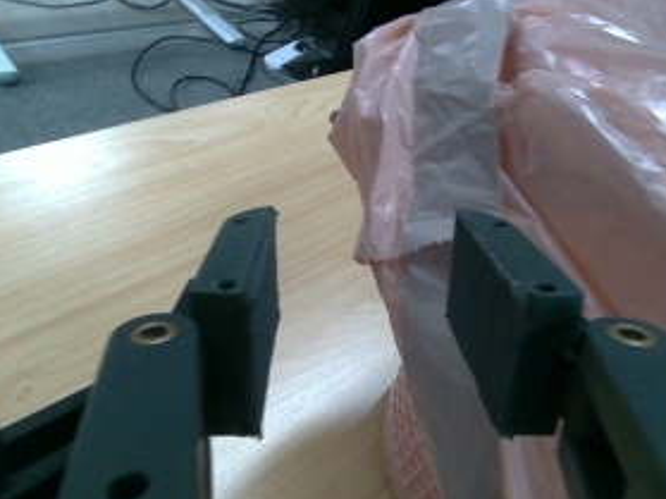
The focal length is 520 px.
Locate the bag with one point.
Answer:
(662, 153)

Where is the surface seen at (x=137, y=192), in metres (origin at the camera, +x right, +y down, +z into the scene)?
(-0.156, -0.046, 0.414)

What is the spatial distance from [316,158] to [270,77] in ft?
4.523

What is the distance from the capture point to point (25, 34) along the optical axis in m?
1.591

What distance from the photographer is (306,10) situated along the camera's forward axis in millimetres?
1989

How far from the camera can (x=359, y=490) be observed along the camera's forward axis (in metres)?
0.301

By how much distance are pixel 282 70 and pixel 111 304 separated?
63.37 inches

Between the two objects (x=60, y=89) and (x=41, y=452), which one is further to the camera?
(x=60, y=89)

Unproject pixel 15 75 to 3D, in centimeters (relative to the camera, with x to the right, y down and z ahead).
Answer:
(-86.5, -47.5, 140.8)

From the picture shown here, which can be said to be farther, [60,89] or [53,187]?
[60,89]

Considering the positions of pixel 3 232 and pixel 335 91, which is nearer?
pixel 3 232

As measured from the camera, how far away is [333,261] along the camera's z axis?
41.9 cm

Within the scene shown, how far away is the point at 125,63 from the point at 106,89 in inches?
6.19

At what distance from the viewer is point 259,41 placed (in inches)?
74.99

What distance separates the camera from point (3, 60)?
1416mm

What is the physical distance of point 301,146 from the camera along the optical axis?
0.511m

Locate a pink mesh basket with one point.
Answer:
(416, 452)

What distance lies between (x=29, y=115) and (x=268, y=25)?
1.009 m

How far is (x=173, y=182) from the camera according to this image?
431 millimetres
